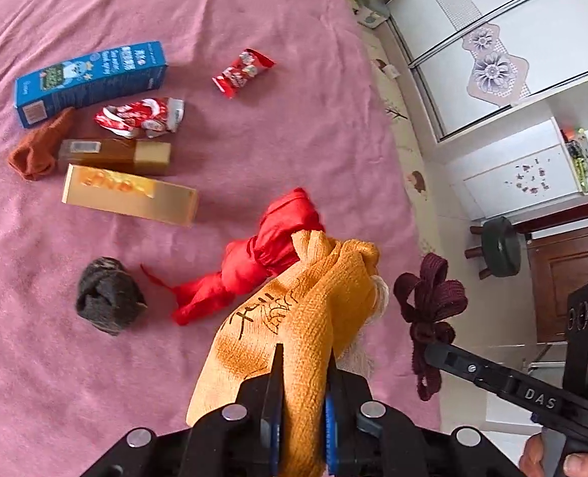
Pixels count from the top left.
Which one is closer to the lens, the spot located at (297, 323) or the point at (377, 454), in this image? The point at (377, 454).
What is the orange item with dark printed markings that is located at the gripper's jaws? It is a piece of orange fabric resembling a towel, gathered into a bunch.
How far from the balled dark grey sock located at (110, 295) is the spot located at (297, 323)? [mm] 161 mm.
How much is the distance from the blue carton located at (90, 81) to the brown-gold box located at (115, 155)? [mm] 96 mm.
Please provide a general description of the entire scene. A black gripper reaches over a pink cloth-covered surface on which small boxes, wrapped items and bundled fabrics are scattered. Beyond the edge of the surface, a tiled floor, a low dark green stool and white cabinetry are visible. Part of a second black device and a person's fingers appear at the lower right.
